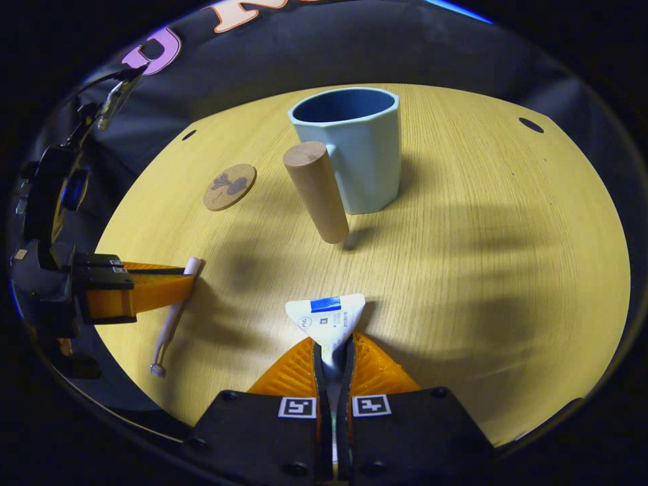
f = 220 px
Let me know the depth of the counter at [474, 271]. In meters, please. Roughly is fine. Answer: 0.14 m.
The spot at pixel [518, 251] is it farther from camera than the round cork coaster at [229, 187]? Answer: No.
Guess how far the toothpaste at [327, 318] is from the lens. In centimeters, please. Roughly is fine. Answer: 13 cm.
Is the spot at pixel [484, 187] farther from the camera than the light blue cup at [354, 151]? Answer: Yes.
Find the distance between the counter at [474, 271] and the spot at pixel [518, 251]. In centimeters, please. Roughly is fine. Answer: 5 cm.
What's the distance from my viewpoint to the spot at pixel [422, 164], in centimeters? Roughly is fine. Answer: 20 cm.
